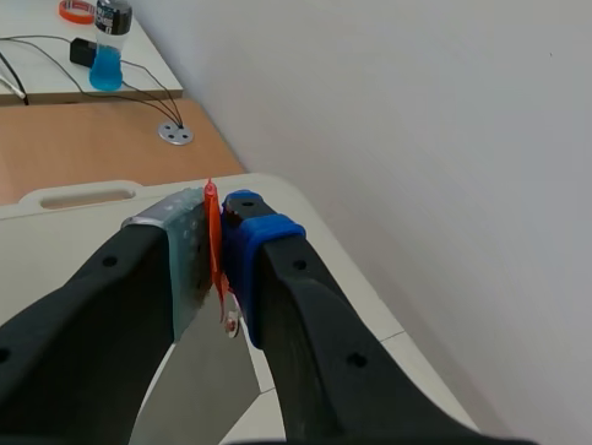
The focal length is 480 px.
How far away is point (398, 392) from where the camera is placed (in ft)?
0.205

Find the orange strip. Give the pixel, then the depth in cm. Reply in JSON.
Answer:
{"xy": [212, 244], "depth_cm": 12.1}

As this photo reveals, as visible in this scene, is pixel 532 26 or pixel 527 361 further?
pixel 527 361

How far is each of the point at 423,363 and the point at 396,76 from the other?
1.233 ft

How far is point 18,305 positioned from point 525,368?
0.565 meters

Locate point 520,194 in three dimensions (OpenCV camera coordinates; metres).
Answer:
(0.258, -0.033, 0.566)

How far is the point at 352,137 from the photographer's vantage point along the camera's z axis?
747mm

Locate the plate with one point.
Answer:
(191, 399)

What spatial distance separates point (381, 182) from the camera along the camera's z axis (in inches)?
28.32

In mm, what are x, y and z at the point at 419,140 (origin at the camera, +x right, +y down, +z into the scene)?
(166, -111, 653)

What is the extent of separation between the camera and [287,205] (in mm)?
618

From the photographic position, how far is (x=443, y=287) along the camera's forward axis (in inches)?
26.44

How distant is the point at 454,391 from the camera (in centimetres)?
69.7

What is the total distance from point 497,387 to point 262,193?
1.283ft

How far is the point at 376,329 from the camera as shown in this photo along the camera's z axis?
1.740 feet

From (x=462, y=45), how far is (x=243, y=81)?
47.6 cm

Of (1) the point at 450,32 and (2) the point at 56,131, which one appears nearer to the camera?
(1) the point at 450,32

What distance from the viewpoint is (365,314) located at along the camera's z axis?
53.9 cm

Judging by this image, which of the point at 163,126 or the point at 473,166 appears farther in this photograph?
the point at 163,126
